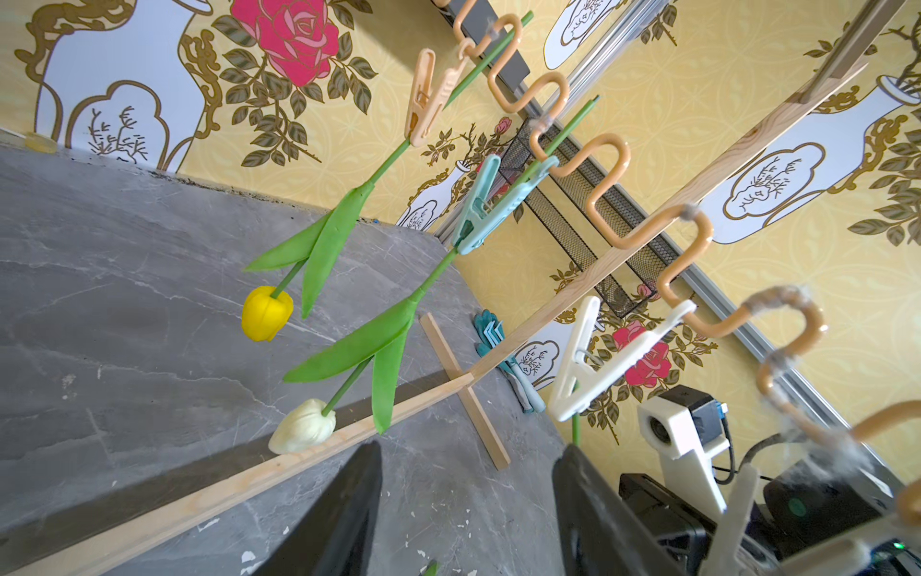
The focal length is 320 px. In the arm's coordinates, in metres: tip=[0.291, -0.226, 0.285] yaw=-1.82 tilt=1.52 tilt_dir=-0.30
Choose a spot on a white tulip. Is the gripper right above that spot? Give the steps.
White tulip: at (303, 426)
Going straight down, the gripper lands: below the image
Offset right in the image ≈ -0.009 m
Offset up in the image ≈ 0.101 m
Image right, in the arm's axes = (cos(yaw), sin(yaw)) = (cos(-1.82), sin(-1.82)) = (-0.247, -0.969)
Image up, in the arm's axes = (-sin(yaw), cos(yaw)) = (0.969, -0.247)
Move = offset right × image right + offset up × image up = -0.009 × (-0.247, -0.969) + 0.101 × (0.969, -0.247) = (0.100, -0.016) m
New position = tip + move = (0.291, -0.226) + (0.100, -0.016) = (0.391, -0.242) m
Distance to move = √(0.100² + (-0.016)²) = 0.101 m
Lined up (within 0.02 m)? 0.101 ≥ 0.02, so no
